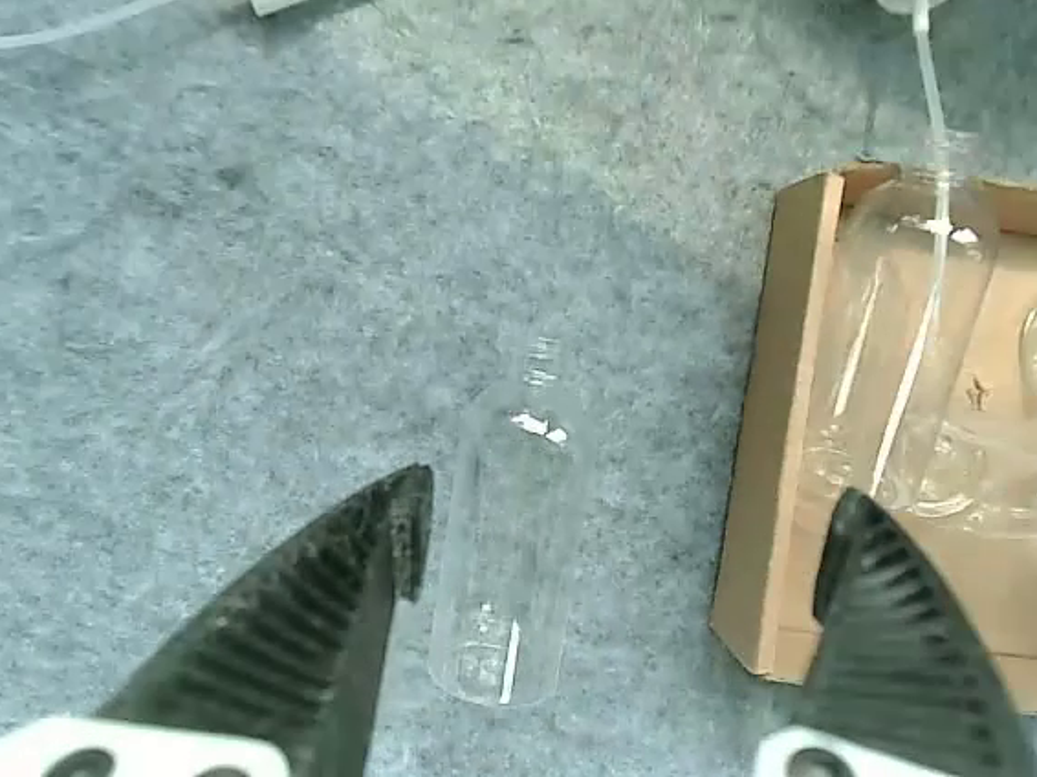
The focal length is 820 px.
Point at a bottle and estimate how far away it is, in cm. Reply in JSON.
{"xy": [523, 473], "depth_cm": 28.1}
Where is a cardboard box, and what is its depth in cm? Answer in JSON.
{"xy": [1012, 589], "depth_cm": 29.5}
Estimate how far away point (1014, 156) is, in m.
0.286
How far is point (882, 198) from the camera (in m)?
0.243
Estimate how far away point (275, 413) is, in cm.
27.4
